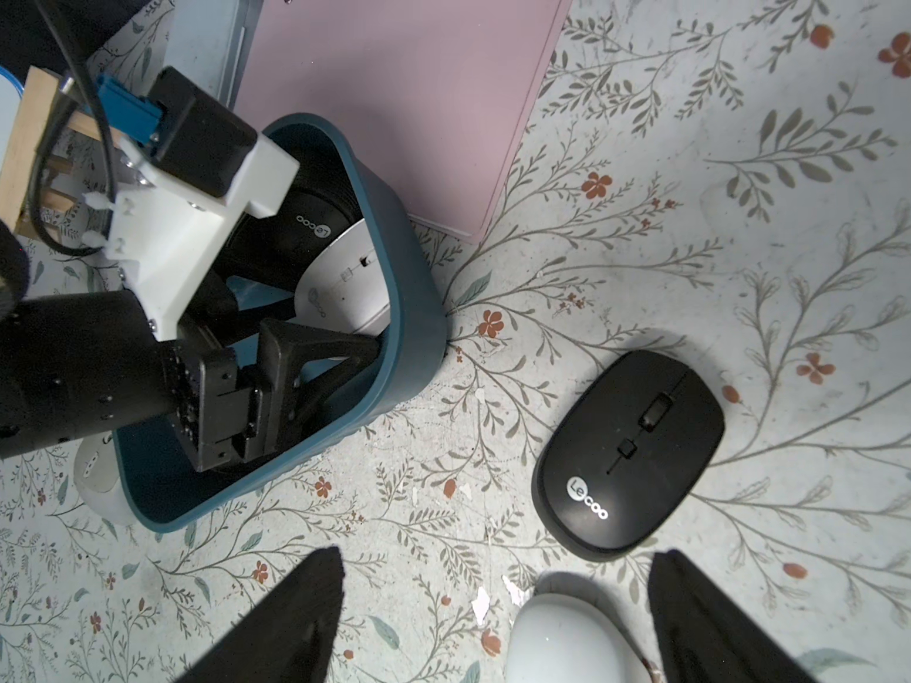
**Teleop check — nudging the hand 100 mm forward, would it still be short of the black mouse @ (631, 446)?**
no

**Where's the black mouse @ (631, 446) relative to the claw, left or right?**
Hmm, right.

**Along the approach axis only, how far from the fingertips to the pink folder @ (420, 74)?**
About 9.3 in.

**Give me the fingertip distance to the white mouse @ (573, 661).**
approx 4.8 in

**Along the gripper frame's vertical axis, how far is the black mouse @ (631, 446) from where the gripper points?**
Shift 1.0 in down.

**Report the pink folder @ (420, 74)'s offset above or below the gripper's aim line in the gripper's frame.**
You'd move 4.7 in up.

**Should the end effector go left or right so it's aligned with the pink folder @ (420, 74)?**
Left, that's it.

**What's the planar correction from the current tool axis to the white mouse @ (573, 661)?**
It's 1.3 in right and 4.4 in down in the gripper's frame.

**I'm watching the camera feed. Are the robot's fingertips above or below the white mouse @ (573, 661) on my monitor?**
The robot's fingertips appear above the white mouse @ (573, 661) in the image.

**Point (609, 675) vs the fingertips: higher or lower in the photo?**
Point (609, 675) is lower in the photo.

